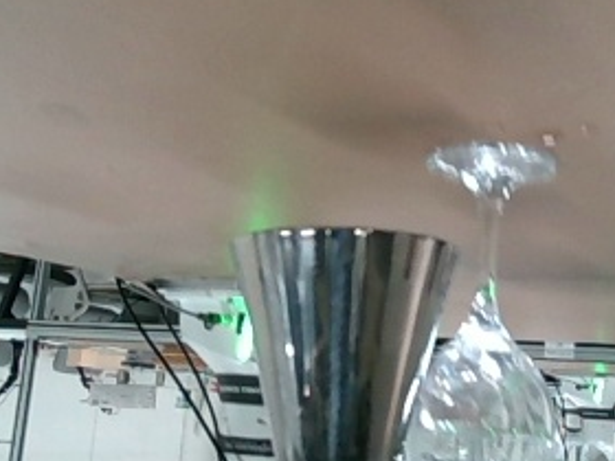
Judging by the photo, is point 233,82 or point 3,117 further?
point 3,117

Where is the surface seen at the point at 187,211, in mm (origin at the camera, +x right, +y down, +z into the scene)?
(-90, -14, 662)

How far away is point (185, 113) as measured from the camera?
418mm

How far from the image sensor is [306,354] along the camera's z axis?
134mm

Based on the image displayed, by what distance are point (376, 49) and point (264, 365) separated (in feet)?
0.660

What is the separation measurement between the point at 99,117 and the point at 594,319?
92.1 cm

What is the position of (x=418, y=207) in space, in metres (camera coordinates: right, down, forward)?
(0.076, -0.016, 0.576)

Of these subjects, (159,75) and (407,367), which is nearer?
(407,367)

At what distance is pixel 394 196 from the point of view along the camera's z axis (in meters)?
0.552

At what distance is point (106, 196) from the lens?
630mm

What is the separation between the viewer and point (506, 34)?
293mm

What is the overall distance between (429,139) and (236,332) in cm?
70.4

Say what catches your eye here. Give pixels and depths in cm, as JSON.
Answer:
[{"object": "cup", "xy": [343, 361], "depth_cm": 13.2}]

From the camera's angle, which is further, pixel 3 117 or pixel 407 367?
pixel 3 117

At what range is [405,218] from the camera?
0.612 m

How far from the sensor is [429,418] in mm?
439

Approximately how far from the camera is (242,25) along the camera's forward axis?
0.310m

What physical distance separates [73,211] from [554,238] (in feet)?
1.245
